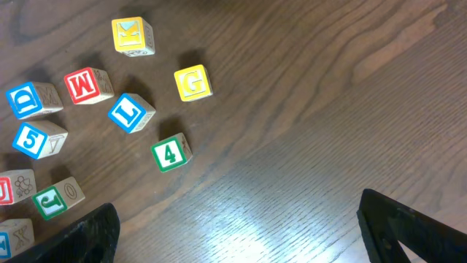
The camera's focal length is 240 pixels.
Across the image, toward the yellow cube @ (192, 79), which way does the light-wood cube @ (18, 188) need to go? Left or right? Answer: Right.
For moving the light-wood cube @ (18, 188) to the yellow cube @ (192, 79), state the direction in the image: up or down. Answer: Up.
